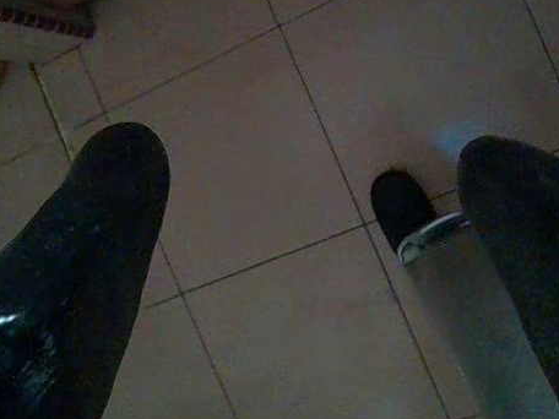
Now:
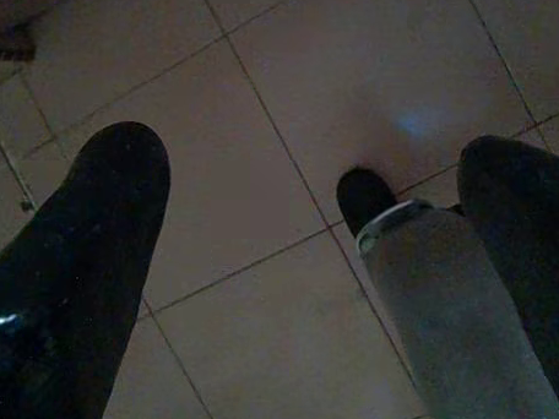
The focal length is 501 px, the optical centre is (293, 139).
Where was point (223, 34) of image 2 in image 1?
[277, 25]
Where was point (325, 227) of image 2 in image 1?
[360, 224]
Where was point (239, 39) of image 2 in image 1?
[292, 31]
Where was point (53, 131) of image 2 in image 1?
[104, 107]
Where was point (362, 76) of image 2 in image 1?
[411, 76]
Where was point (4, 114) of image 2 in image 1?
[60, 87]
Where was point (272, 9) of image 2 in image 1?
[327, 4]
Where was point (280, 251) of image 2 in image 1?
[313, 244]
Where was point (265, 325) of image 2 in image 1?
[291, 316]
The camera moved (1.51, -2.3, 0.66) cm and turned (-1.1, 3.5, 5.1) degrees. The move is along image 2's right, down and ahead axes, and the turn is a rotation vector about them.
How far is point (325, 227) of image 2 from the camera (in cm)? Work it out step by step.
In image 1: (360, 224)
Lens distortion: small
With the camera's turn undone = (360, 224) rotated by (1.1, -3.5, -5.1) degrees = (336, 209)
Disparity in y = 209 - 227 = -18 px
Pixels from centre = 209 - 139 = 70 px
Depth = (focal length * move down - pixels from centre * move ahead) / disparity = (501 * (-2.3) - 70 * 0.66) / (-18) = (-1152.3 - 46.2) / (-18) = -1198.5 / (-18) = 66.6 cm
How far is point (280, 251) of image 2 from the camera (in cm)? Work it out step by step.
In image 1: (313, 244)
Lens distortion: small
With the camera's turn undone = (313, 244) rotated by (1.1, -3.5, -5.1) degrees = (291, 233)
Disparity in y = 233 - 251 = -18 px
Pixels from centre = 233 - 139 = 94 px
Depth = (focal length * move down - pixels from centre * move ahead) / disparity = (501 * (-2.3) - 94 * 0.66) / (-18) = (-1152.3 - 62.04) / (-18) = -1214.34 / (-18) = 67.5 cm
